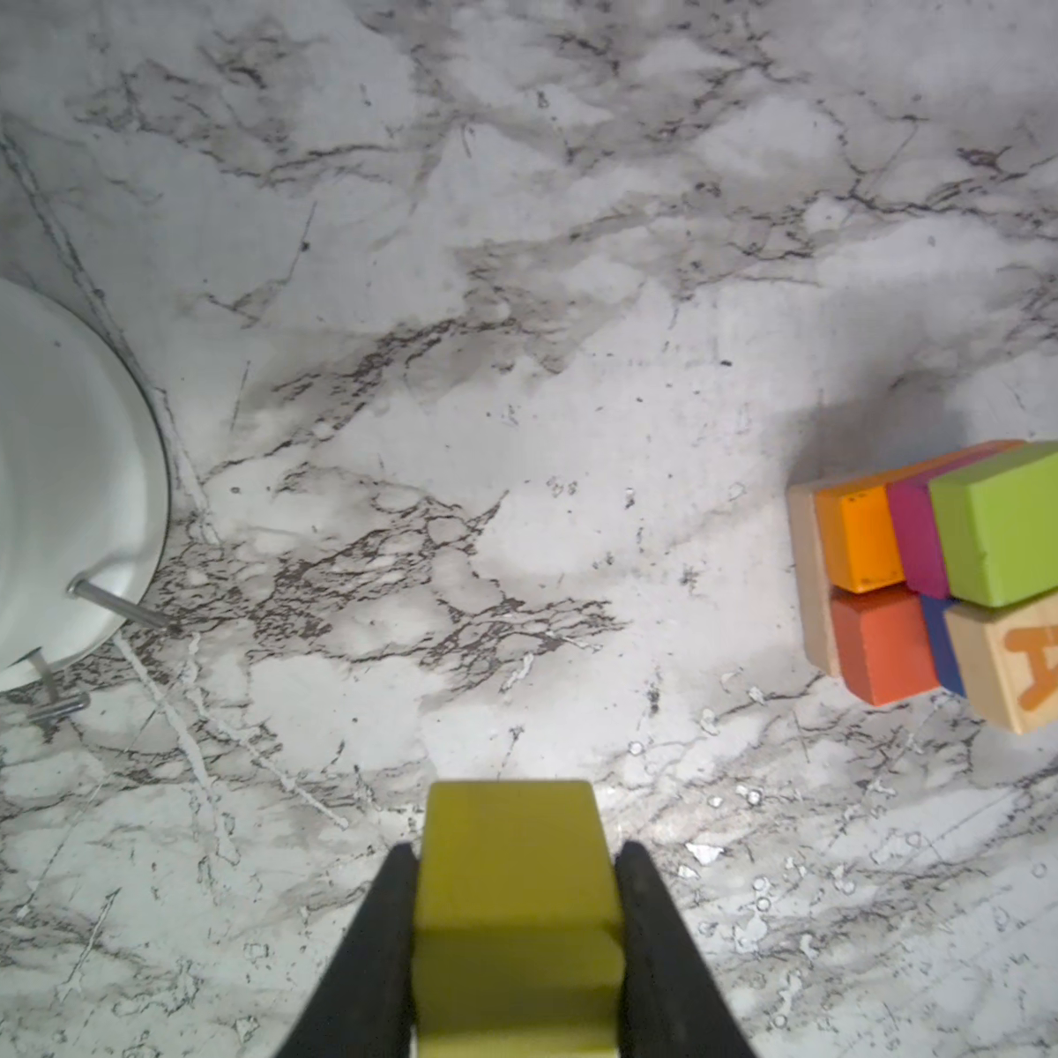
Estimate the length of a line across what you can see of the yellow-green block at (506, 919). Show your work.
Real size ≈ 2.8 cm
Edges: (414, 919), (622, 919)
Size in pixels = 622 − 414 = 208 px
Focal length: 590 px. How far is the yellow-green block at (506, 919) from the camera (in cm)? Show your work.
Distance = focal length × real size ÷ size in pixels = 590 × 2.8 ÷ 208 = 7.9 cm
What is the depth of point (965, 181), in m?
0.188
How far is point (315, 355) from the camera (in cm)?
18.3
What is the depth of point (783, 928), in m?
0.221
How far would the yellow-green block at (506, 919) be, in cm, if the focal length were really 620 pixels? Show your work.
Distance = focal length × real size ÷ size in pixels = 620 × 2.8 ÷ 208 = 8.3 cm
